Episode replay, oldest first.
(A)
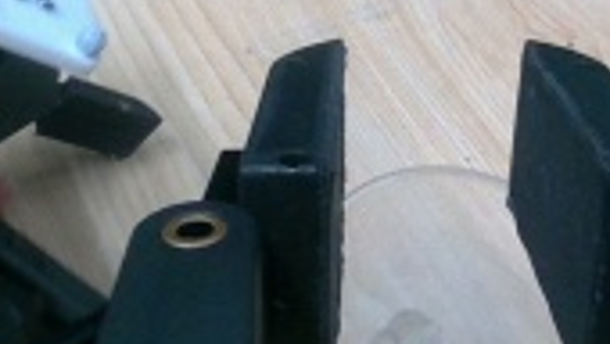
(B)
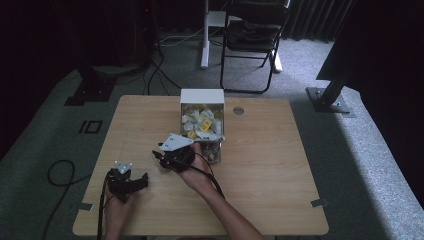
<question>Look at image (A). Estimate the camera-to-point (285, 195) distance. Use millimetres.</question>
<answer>Around 75 mm</answer>
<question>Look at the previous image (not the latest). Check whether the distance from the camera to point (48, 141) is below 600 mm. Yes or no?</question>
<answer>Yes</answer>
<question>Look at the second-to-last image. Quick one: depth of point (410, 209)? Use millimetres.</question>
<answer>Around 200 mm</answer>
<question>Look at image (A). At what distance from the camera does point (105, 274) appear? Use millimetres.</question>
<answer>Around 276 mm</answer>
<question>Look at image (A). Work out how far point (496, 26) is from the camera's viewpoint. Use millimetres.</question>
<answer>Around 363 mm</answer>
